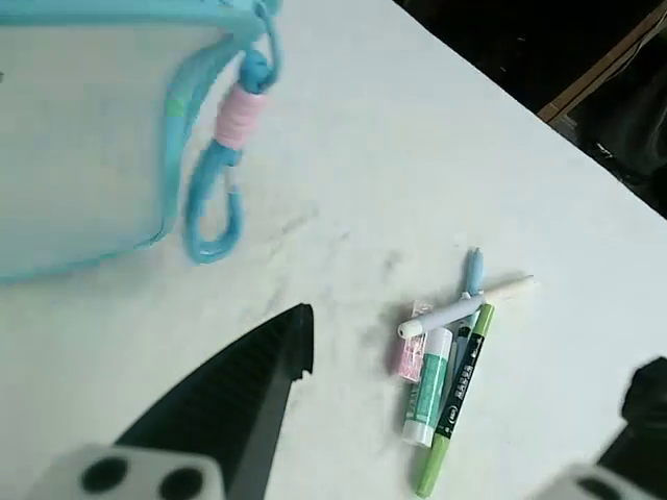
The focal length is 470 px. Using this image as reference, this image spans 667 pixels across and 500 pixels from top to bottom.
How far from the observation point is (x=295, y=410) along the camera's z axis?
0.983ft

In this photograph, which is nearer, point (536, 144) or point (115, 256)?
point (115, 256)

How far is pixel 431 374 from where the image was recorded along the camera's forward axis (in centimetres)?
31.9

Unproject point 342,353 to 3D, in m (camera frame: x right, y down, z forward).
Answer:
(-0.001, 0.071, 0.322)

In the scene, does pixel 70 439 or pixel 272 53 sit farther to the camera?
pixel 272 53

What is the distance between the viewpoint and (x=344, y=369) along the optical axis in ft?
1.044

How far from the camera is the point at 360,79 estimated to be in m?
0.423

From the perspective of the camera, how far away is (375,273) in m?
0.352

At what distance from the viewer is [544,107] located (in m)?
1.001

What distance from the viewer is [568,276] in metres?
0.396

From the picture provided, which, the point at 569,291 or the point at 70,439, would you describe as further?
the point at 569,291

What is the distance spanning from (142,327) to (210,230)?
0.258 feet

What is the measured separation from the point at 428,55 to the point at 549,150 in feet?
0.483

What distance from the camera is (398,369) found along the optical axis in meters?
0.322

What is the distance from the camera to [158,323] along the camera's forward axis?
299 mm

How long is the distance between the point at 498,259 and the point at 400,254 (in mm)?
85

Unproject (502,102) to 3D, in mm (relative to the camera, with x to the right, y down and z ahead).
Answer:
(155, -144, 458)

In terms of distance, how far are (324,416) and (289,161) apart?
0.629ft

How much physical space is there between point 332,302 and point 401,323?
53 mm

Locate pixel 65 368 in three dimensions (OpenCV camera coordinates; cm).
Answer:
(-16.3, 6.9, 27.6)
